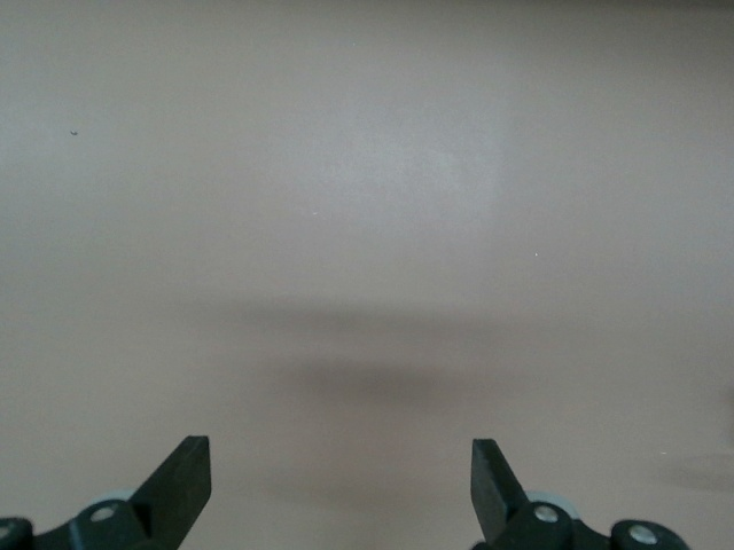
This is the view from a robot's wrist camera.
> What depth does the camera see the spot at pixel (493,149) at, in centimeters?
Approx. 51.9 cm.
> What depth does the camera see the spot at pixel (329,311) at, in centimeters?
Approx. 55.3 cm.
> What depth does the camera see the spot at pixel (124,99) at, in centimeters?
Approx. 52.6 cm.
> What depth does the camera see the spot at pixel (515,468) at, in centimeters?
Approx. 57.2 cm.
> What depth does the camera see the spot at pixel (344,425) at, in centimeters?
Approx. 57.2 cm.
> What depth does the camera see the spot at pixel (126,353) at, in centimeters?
Approx. 57.0 cm.
